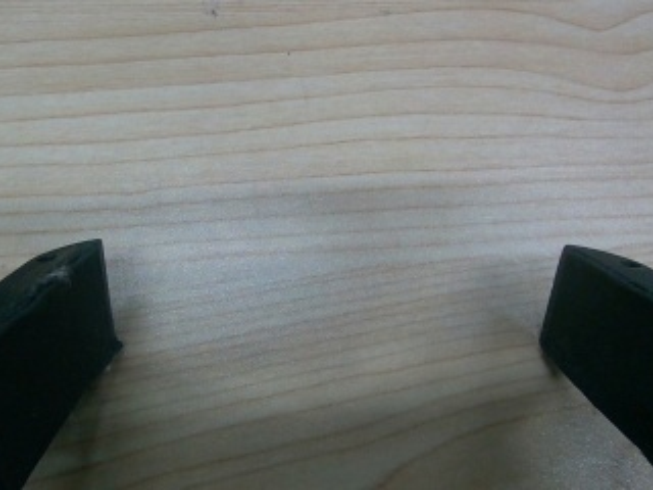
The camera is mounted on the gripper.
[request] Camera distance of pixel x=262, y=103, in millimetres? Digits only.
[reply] 127
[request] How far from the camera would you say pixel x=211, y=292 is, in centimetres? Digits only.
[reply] 10
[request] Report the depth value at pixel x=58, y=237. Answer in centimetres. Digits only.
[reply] 11
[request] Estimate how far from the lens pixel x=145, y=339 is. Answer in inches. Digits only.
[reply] 4
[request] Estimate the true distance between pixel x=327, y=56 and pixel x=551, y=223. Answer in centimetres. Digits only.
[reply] 8
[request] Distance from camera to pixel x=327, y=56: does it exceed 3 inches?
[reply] yes
